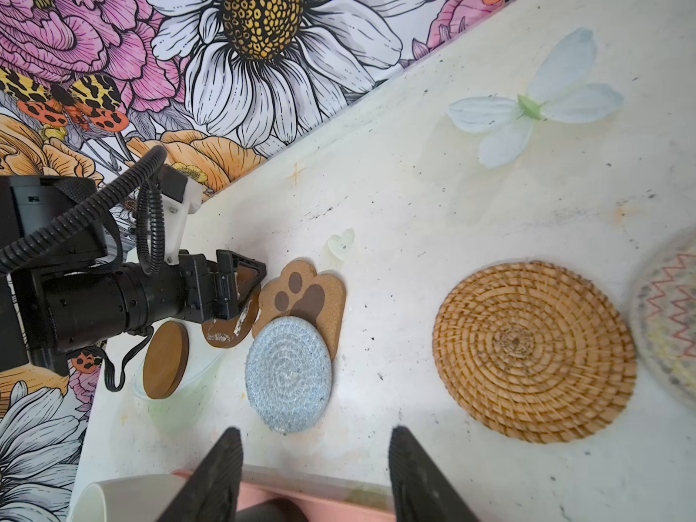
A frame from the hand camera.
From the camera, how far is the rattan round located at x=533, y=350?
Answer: 7.9in
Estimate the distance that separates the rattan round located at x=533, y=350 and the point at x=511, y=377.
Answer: 0.8in
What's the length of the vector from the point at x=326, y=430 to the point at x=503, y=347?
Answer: 6.2in
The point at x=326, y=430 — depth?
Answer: 10.1in
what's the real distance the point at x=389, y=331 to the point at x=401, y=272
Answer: 2.0in
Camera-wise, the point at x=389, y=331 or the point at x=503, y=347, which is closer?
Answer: the point at x=503, y=347
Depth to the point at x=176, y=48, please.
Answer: 12.6in
